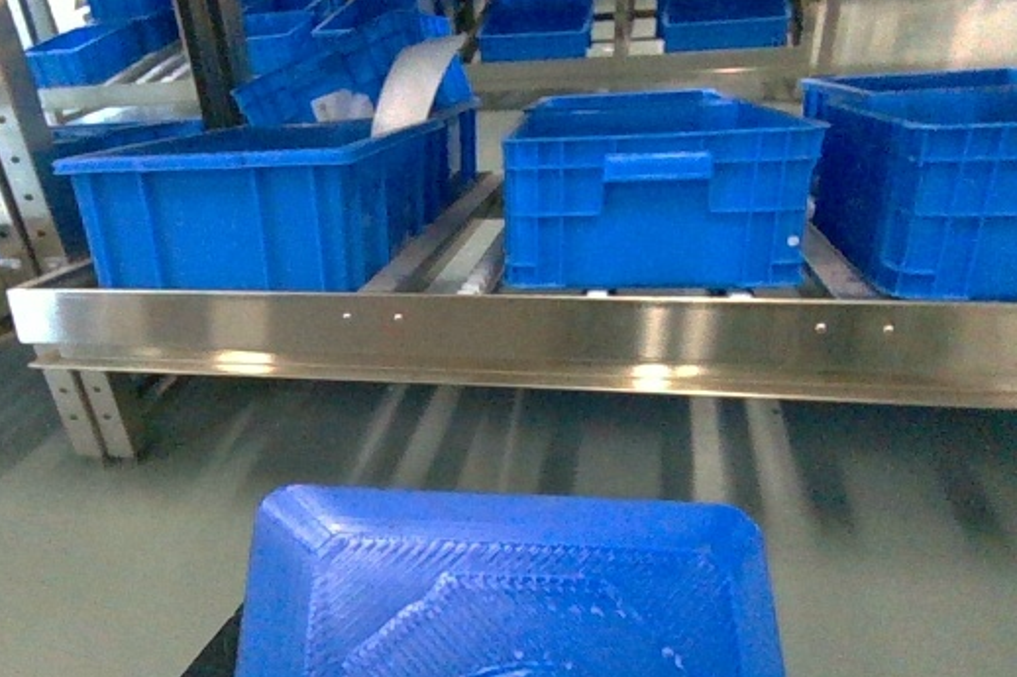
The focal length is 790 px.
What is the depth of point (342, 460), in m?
1.26
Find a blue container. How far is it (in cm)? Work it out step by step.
Position in the image: (652, 189)
Edge pixels: (505, 190), (807, 190)
Span in pixels = 807 - 505 = 302 px
Physical span ~ 30.3 cm
Depth = focal length * physical span / span in pixels = 790 * 30.3 / 302 = 79.3 cm
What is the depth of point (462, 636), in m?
0.06
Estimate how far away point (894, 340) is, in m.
0.75
